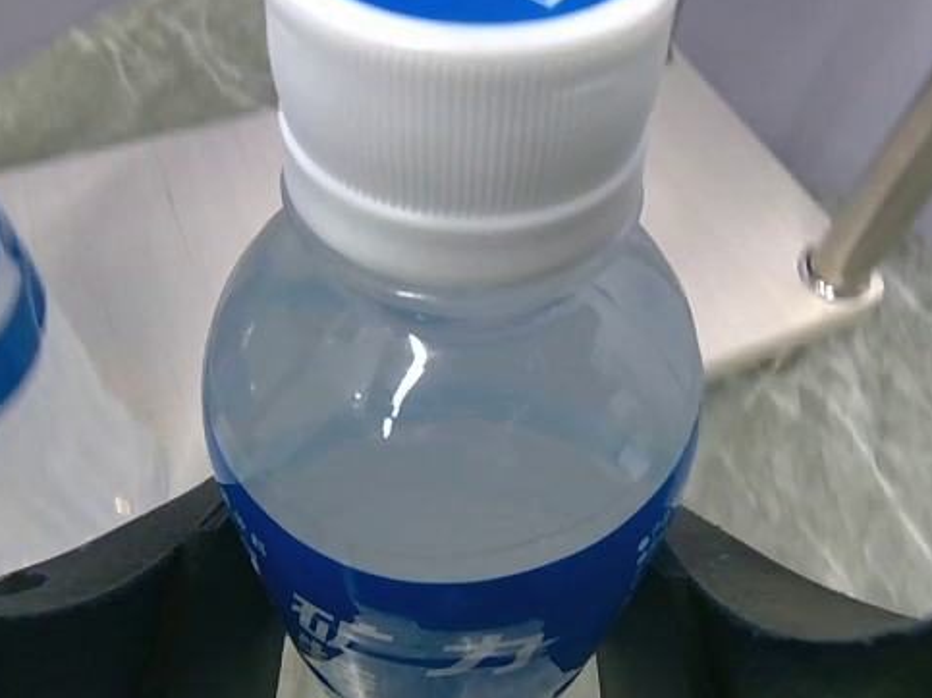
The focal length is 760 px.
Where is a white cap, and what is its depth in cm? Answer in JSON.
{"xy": [467, 45], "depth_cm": 4.6}
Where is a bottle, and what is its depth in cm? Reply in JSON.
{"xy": [454, 357], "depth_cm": 6.7}
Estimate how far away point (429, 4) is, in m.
0.047
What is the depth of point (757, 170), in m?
0.353
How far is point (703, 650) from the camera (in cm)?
6.9
